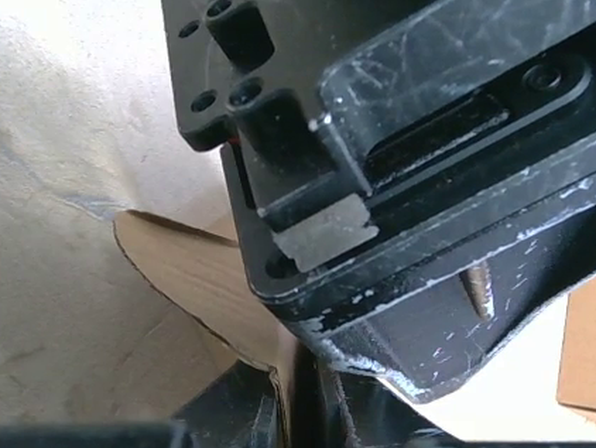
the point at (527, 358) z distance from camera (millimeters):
340
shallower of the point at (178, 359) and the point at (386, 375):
point at (386, 375)
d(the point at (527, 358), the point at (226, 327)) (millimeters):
286
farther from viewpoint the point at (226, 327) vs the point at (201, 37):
point at (226, 327)
